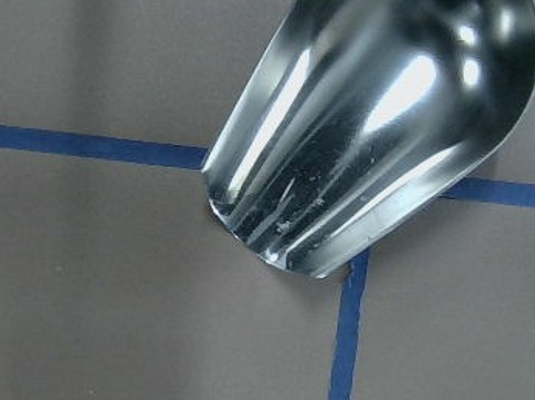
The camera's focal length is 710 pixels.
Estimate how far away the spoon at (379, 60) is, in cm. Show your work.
Real span ≈ 10.0 cm
Edge pixels: (294, 6), (503, 138)
Span in the image = √((503 - 294)² + (138 - 6)²) = 247 px
Distance = focal length × real span / span in the image = 710 × 10.0 / 247 = 28.7 cm
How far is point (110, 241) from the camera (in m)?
0.329
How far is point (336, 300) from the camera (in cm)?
32.7
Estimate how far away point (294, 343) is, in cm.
32.9
